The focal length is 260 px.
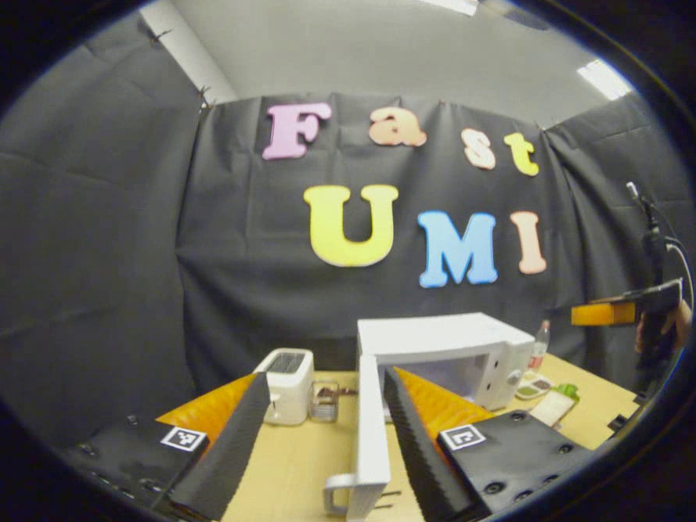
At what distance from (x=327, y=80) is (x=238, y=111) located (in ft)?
5.16

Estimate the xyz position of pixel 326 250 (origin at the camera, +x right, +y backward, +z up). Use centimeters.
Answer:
(-7.8, -89.0, 4.1)

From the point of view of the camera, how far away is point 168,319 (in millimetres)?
698

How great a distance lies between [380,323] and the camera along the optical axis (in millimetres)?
721

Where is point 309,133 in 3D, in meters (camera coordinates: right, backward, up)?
(-0.154, -0.948, 0.630)

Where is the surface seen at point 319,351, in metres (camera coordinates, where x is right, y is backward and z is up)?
(-0.098, -0.853, -0.372)

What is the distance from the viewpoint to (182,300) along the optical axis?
0.79 metres

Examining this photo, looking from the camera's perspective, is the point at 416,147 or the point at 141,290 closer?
the point at 141,290

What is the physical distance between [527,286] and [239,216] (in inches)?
51.53

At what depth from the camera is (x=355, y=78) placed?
5.865ft

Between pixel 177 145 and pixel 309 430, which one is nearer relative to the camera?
pixel 309 430

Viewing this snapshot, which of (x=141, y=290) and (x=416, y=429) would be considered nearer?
(x=416, y=429)

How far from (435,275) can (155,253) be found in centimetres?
104.3

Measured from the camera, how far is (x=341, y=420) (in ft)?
1.82

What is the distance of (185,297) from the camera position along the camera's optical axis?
2.663ft

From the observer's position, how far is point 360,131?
0.96 meters

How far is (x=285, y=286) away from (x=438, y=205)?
701 millimetres

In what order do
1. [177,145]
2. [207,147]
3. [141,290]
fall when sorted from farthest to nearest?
1. [207,147]
2. [177,145]
3. [141,290]

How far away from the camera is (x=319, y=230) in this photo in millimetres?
896

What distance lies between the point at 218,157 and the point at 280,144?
0.28m

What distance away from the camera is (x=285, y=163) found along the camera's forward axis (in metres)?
0.92

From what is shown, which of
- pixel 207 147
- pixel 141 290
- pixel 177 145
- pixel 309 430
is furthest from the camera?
pixel 207 147

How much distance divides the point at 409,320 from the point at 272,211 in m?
0.65
